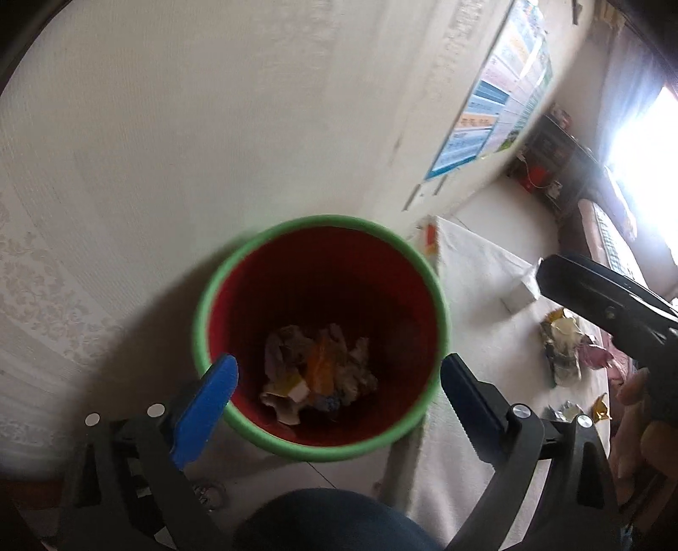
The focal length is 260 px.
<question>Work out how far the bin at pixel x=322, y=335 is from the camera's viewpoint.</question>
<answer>0.399m, roughly.</answer>
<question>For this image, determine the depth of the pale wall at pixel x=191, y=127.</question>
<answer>The pale wall at pixel x=191, y=127 sits about 0.134m away.</answer>
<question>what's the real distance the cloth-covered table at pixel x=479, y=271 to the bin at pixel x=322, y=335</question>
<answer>Around 0.262m.</answer>
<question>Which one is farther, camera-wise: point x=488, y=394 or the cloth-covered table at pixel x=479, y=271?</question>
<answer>The more distant is the cloth-covered table at pixel x=479, y=271.</answer>
